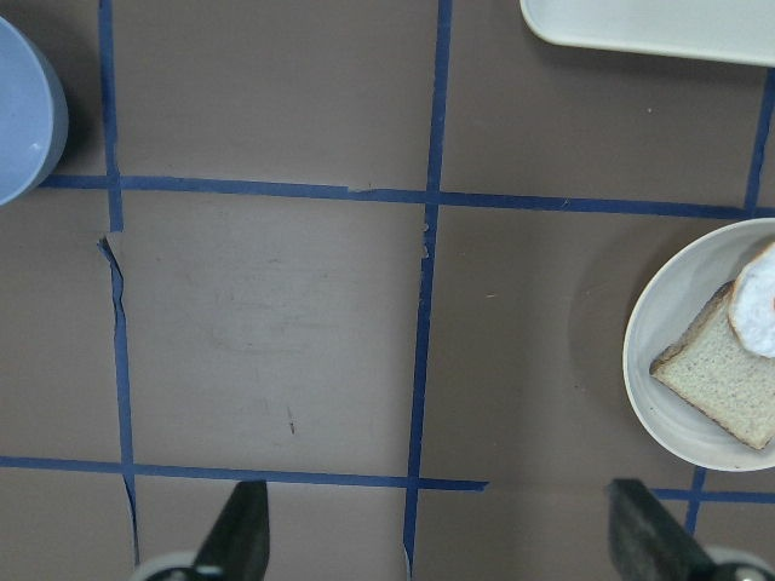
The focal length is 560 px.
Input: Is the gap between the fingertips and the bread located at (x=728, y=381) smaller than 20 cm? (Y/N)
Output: N
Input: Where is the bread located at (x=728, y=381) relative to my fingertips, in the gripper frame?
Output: right: 24.5 cm / down: 4.2 cm / forward: 27.0 cm
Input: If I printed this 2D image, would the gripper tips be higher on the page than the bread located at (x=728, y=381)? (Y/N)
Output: N
